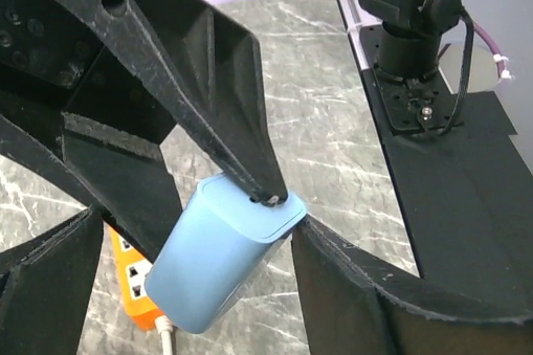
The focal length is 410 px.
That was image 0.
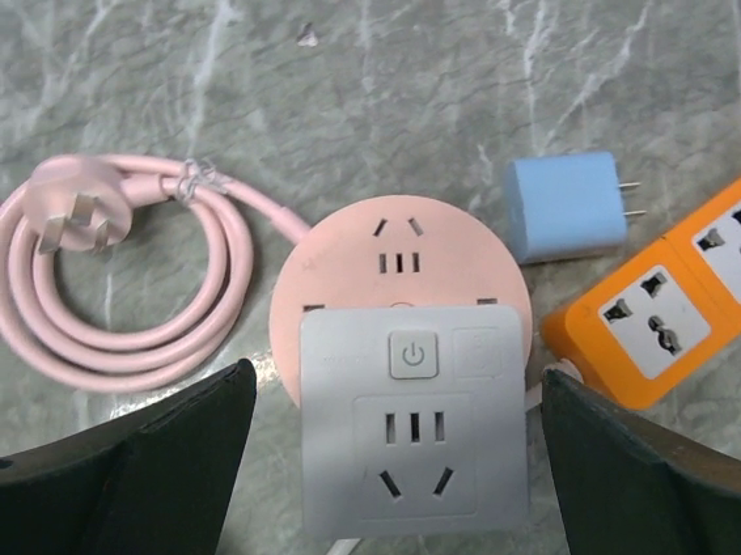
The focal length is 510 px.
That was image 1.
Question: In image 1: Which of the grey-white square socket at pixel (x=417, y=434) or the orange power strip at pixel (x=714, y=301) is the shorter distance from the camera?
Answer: Comparing the grey-white square socket at pixel (x=417, y=434) with the orange power strip at pixel (x=714, y=301), the nearer to the camera is the grey-white square socket.

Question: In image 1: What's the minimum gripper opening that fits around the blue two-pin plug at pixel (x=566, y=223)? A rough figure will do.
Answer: Width-wise, the blue two-pin plug at pixel (x=566, y=223) comes in at 5 centimetres.

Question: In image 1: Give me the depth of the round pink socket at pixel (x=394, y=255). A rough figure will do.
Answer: The round pink socket at pixel (x=394, y=255) appears at a camera distance of 20 centimetres.

